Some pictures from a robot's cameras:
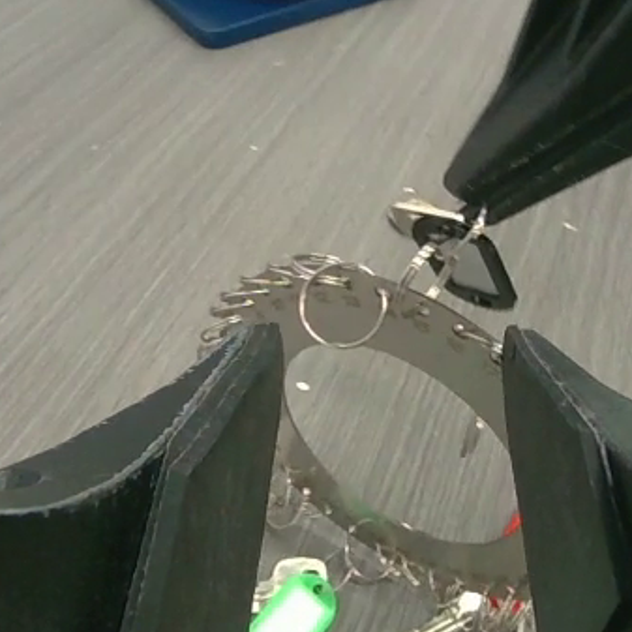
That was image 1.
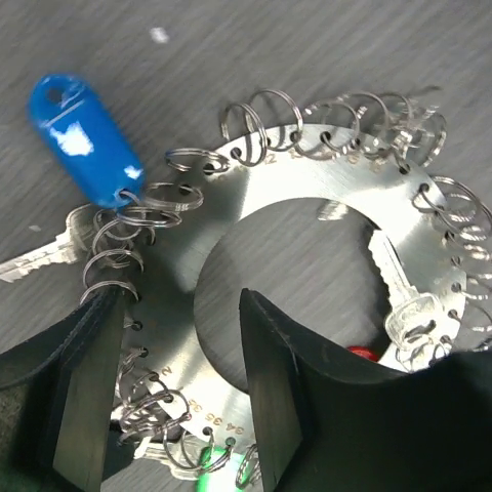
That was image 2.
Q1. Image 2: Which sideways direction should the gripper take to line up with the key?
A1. left

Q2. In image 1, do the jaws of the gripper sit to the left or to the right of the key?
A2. left

